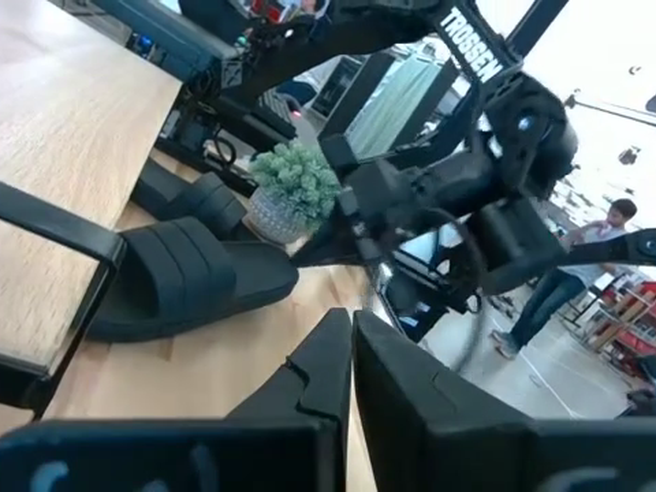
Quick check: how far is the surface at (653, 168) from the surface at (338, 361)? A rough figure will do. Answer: Around 4.35 m.
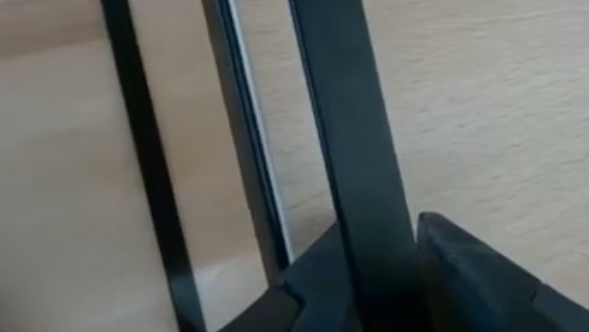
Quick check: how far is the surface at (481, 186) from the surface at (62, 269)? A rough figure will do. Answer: Around 0.20 m.
